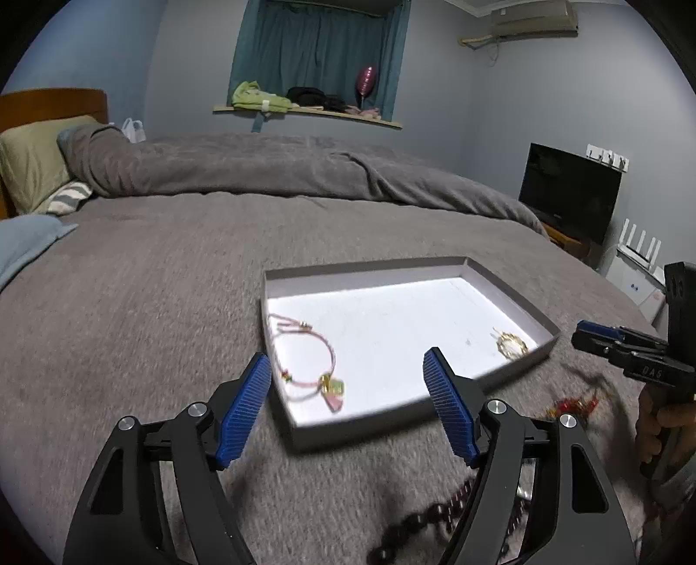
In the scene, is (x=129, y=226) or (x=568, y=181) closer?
(x=129, y=226)

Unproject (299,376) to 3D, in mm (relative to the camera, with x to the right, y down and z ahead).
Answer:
(-39, 71, 203)

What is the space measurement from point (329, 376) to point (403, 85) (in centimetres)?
252.6

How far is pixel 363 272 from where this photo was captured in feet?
1.06

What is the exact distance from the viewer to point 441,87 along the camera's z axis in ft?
6.22

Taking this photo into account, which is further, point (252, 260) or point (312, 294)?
point (252, 260)

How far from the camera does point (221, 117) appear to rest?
5.385 ft

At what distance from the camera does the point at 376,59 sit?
6.572ft

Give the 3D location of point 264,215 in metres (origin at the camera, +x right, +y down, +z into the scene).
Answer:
(-0.176, -0.149, 0.525)

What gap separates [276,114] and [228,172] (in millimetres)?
1590

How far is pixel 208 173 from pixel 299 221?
14.26 inches

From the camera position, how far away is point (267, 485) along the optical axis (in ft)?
0.40

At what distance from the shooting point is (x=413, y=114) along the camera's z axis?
201.7 cm

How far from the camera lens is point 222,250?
1.228ft

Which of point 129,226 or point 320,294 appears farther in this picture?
point 129,226

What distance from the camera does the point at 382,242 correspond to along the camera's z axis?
47.4cm

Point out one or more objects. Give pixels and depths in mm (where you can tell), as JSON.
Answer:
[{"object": "gold charm", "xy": [326, 384], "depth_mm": 198}, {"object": "grey blanket", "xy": [152, 304], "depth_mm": 243}, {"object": "rolled duvet", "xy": [261, 165], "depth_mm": 659}, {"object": "dark screen", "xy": [570, 191], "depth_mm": 1087}, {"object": "dark bead bracelet", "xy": [418, 526]}, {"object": "shallow grey box", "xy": [513, 297], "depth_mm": 300}]

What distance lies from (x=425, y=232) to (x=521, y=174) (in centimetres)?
176.0
